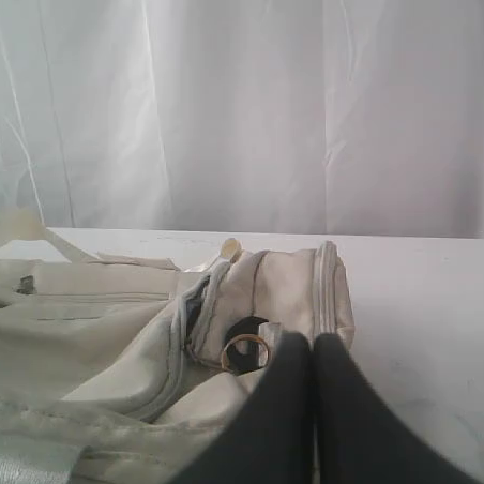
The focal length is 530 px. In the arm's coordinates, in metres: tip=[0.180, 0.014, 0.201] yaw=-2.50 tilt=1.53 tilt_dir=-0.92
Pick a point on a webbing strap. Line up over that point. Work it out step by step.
Webbing strap: pixel (16, 473)
Spot straight below the gripper: below the image
Error right in the image ≈ -0.112 m
Error up in the image ≈ 0.061 m
Image right, in the arm's axes = (cos(yaw), sin(yaw)) = (cos(-2.50), sin(-2.50)) = (-0.801, -0.598)
Image up, in the arm's axes = (-sin(yaw), cos(yaw)) = (0.598, -0.801)
Move = error right × image right + error up × image up = -0.112 × (-0.801, -0.598) + 0.061 × (0.598, -0.801) = (0.126, 0.018) m
Goal = tip + move = (0.180, 0.014) + (0.126, 0.018) = (0.306, 0.032) m
Distance to move = √(0.126² + 0.018²) = 0.127 m
Already lined up (within 0.02 m)? 0.127 ≥ 0.02, so no
